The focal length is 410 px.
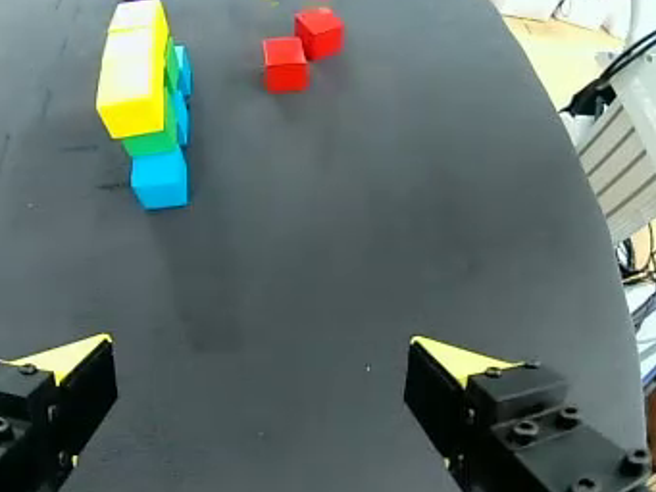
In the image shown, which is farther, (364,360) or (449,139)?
(449,139)

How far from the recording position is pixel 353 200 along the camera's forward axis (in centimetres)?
26.8

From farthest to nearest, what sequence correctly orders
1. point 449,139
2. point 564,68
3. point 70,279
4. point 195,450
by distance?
point 564,68 → point 449,139 → point 70,279 → point 195,450

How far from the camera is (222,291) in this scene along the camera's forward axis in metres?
0.235

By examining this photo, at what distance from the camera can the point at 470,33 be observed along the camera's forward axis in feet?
1.166

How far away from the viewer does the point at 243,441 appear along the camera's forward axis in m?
0.204

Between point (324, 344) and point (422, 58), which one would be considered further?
point (422, 58)

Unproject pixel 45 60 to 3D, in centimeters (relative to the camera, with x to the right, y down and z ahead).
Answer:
(-26.7, -17.4, 28.7)

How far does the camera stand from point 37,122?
26.2 centimetres

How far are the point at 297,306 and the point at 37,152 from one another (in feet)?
0.765

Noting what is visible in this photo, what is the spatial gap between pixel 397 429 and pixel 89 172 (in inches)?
10.54

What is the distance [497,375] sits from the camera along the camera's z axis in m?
0.080

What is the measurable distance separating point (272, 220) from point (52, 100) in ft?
0.734

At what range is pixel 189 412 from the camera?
206 mm

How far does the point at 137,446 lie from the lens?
0.193 meters

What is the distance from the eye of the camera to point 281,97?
11.60 inches

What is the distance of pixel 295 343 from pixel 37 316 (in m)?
0.166

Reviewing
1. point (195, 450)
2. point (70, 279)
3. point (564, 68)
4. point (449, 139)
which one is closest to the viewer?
point (195, 450)

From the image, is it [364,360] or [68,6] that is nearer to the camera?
[364,360]

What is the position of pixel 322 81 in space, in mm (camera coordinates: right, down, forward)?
(-2, -130, 305)

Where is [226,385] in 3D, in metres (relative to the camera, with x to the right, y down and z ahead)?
(-0.055, 0.080, 0.215)

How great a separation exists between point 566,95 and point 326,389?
1.768m

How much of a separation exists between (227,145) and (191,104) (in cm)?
5.0
